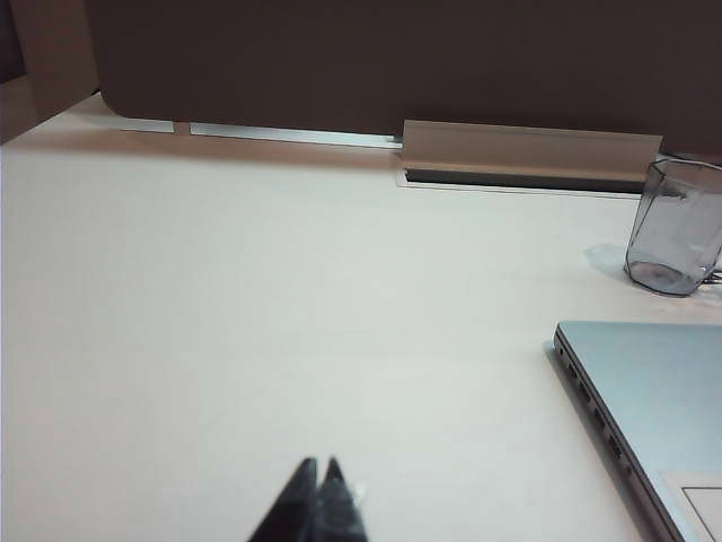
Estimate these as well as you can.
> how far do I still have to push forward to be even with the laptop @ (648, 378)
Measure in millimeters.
About 188 millimeters, forward only.
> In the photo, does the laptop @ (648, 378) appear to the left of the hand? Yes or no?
No.
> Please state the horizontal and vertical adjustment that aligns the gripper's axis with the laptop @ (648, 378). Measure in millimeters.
It's 182 millimeters to the right and 136 millimeters down.
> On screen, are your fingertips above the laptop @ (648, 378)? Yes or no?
No.
